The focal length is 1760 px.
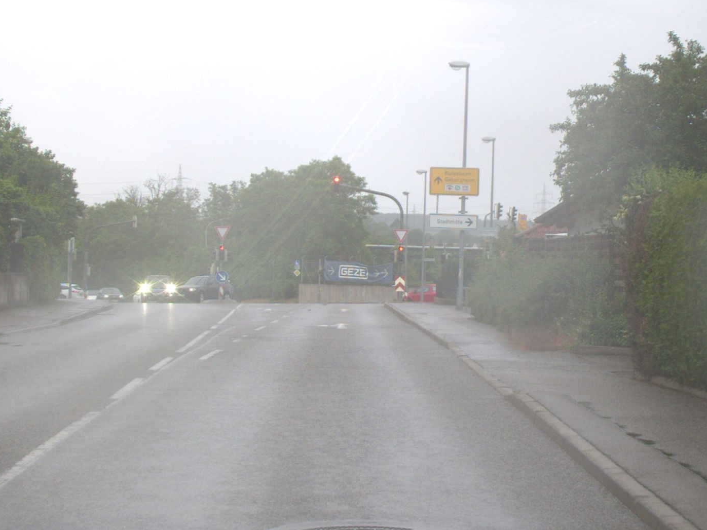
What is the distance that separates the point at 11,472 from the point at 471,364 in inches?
485

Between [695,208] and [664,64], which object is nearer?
[695,208]

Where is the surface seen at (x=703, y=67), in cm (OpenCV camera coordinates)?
(497, -279, 2507)

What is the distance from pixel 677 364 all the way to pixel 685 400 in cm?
176

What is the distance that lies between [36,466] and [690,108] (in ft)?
49.8

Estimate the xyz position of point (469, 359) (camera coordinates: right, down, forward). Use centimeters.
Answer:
(163, 133, 2479)

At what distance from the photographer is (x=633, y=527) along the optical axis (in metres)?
9.68

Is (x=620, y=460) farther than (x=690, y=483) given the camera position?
Yes

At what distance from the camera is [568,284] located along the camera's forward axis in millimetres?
28391

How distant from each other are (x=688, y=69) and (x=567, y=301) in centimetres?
414

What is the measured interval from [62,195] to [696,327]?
132 ft

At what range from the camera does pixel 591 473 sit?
1203 centimetres

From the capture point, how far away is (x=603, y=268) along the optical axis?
95.7 feet

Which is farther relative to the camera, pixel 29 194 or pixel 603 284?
pixel 29 194

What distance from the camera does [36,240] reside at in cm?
5010

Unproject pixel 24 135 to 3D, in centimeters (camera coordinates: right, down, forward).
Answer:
(-1413, -552, 7563)

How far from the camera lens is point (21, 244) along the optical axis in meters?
44.1

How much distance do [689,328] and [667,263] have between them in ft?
3.97

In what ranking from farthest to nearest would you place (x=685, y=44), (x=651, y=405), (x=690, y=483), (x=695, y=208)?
(x=685, y=44)
(x=695, y=208)
(x=651, y=405)
(x=690, y=483)

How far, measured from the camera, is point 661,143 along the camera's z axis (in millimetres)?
25441

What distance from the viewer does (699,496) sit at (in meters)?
9.96

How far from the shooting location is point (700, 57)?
1060 inches

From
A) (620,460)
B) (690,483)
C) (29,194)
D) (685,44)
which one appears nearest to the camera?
(690,483)
